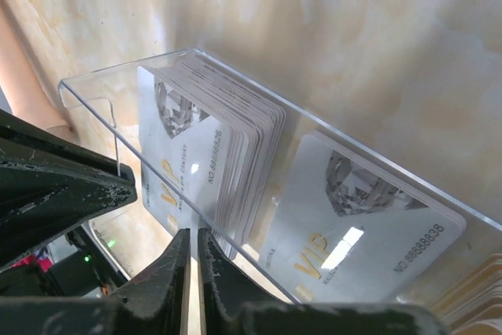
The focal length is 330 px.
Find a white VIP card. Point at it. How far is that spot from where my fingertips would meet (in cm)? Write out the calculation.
Where the fingertips would meet: at (194, 233), depth ≈ 14.9 cm
White VIP card: at (362, 231), depth ≈ 11.4 cm
Ahead = object depth − fingertip depth = 11.4 − 14.9 = -3.5 cm
Right of the fingertips ≈ 5.9 cm
Down from the fingertips ≈ -0.5 cm
Straight-line distance = √(ahead² + right² + down²) = √((-3.5)² + 5.9² + (-0.5)²) = 6.9 cm
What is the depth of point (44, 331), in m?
0.03
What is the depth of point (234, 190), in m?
0.13
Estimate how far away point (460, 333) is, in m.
0.07
